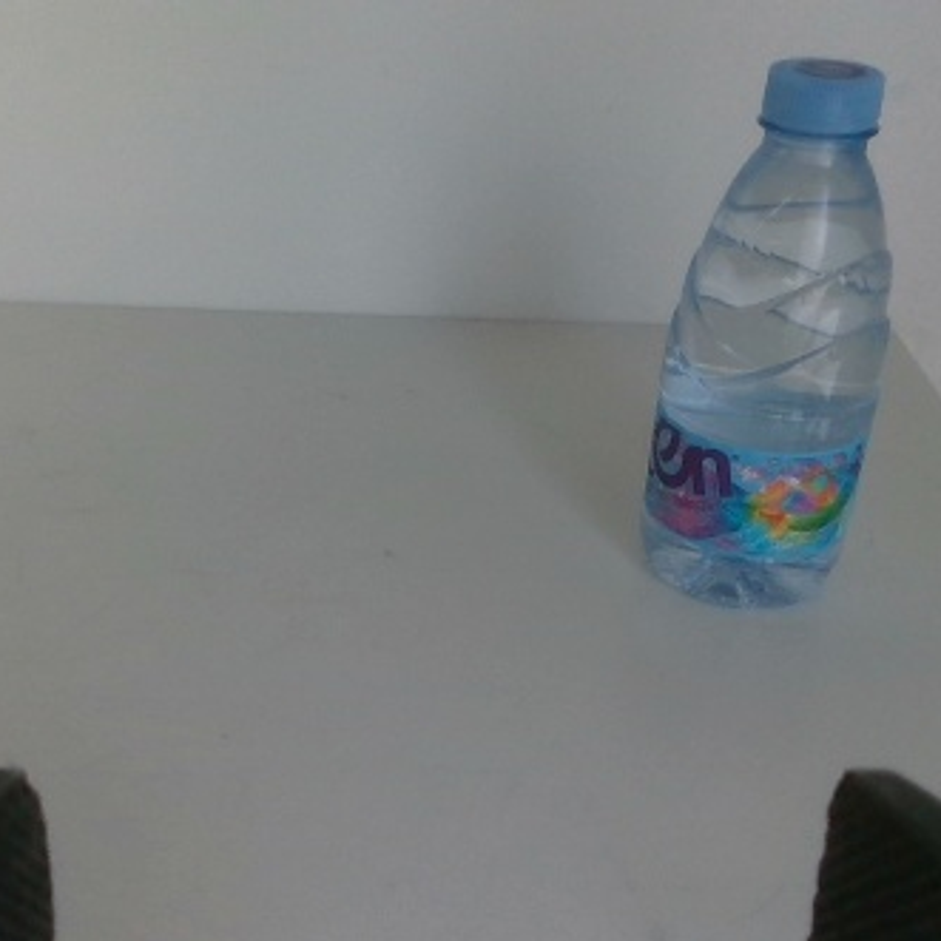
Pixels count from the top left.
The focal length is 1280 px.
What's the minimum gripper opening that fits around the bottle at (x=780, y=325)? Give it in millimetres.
62 millimetres
